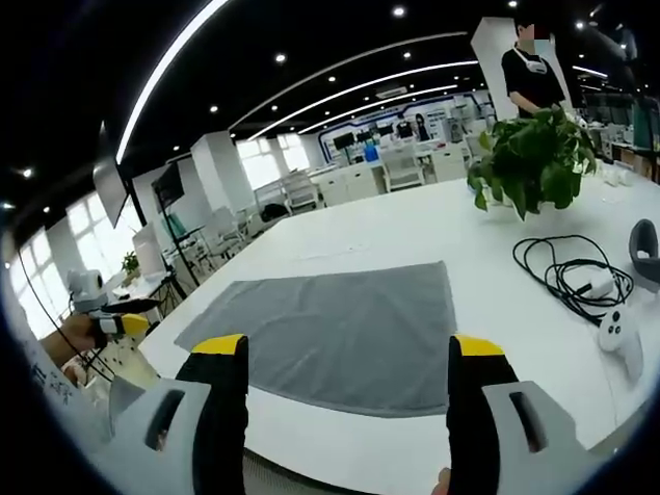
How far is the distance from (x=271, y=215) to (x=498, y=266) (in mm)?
2892

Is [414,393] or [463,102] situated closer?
[414,393]

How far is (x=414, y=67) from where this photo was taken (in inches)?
137.96

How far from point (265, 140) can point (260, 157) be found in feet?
1.90

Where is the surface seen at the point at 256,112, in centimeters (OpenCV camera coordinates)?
(-183.3, -322.9, 440.8)

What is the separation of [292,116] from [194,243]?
182.63 inches

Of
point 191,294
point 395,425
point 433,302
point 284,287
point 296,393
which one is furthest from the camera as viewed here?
point 191,294

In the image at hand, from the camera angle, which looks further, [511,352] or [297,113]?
[297,113]

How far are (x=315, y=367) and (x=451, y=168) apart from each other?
2.73 meters

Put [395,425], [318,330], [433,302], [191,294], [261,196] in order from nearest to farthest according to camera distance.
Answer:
[395,425] → [433,302] → [318,330] → [191,294] → [261,196]

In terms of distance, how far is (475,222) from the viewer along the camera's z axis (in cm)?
54.1

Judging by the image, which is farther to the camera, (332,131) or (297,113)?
(332,131)

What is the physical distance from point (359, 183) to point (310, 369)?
2780 mm

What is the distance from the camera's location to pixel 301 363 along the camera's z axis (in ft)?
1.12

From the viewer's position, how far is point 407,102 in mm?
5082

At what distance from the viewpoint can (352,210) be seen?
1.06 metres

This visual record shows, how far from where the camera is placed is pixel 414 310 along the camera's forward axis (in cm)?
36.2

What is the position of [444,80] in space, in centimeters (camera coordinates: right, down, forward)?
(327.4, -488.2, 440.8)

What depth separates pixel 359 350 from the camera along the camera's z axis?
0.33 m

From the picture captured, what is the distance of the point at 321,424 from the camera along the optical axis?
8.86 inches

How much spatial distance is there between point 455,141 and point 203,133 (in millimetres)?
5079

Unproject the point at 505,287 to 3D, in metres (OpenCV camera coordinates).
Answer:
(0.316, 0.076, 0.302)

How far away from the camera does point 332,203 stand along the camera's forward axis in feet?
10.35
